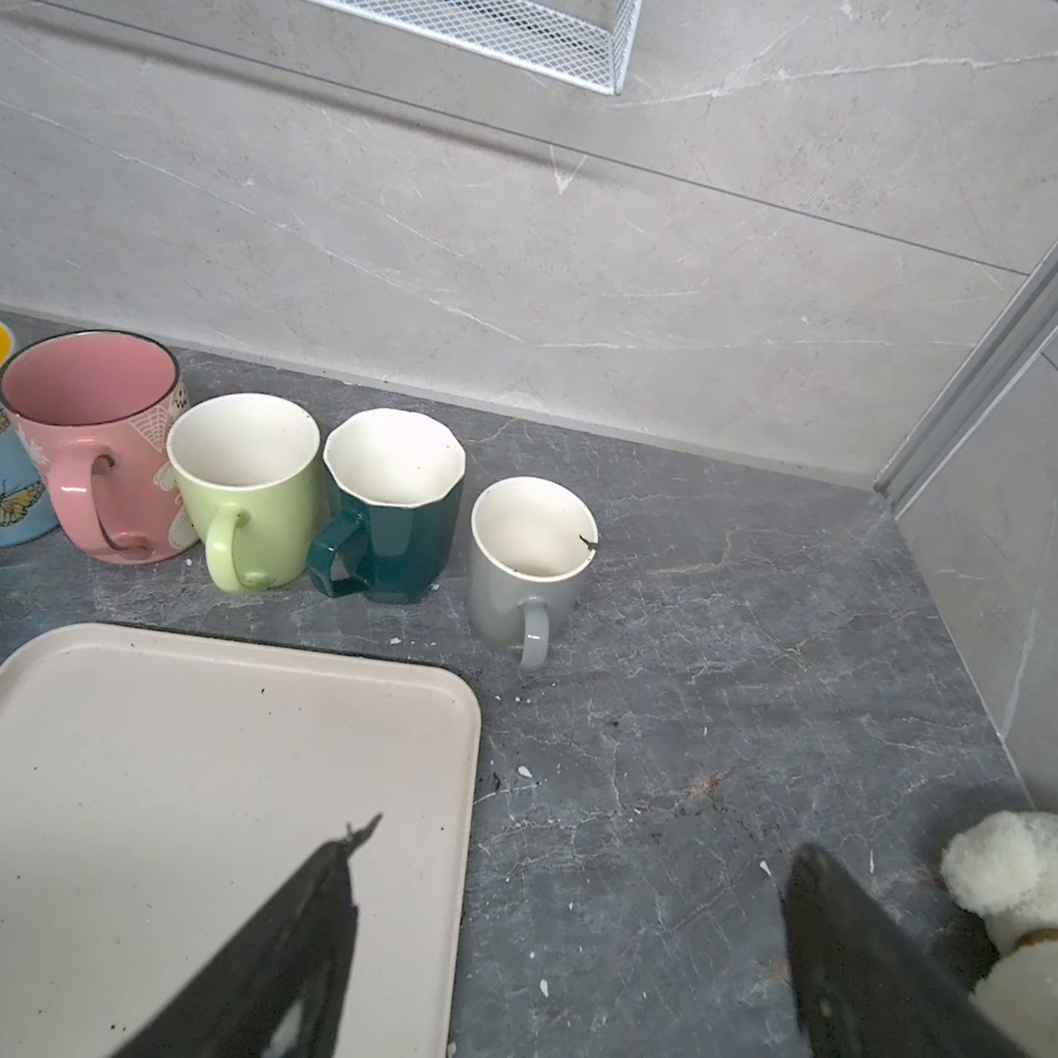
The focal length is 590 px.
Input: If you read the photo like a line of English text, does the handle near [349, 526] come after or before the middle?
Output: before
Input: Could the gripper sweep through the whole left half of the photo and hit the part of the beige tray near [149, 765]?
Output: yes
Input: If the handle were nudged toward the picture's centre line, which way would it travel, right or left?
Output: right
